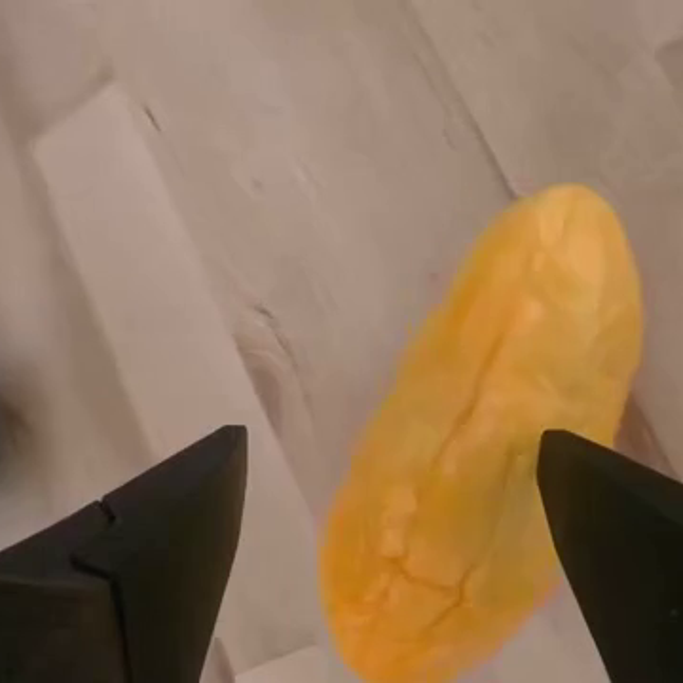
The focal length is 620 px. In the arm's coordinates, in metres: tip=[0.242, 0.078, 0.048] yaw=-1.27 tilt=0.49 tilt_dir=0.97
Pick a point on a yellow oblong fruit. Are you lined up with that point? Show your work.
Yellow oblong fruit: pixel (494, 427)
Spot straight below the gripper: (420, 440)
Offset right in the image ≈ 0.014 m
Offset up in the image ≈ 0.003 m
Image right, in the arm's axes = (cos(yaw), sin(yaw)) = (cos(-1.27), sin(-1.27)) = (0.296, -0.955)
Image up, in the arm's axes = (-sin(yaw), cos(yaw)) = (0.955, 0.296)
Move = offset right × image right + offset up × image up = 0.014 × (0.296, -0.955) + 0.003 × (0.955, 0.296) = (0.007, -0.012) m
New position = tip + move = (0.242, 0.078) + (0.007, -0.012) = (0.249, 0.066) m
Distance to move = √(0.007² + (-0.012)²) = 0.014 m
Lined up (within 0.02 m)? 0.014 < 0.02, so yes
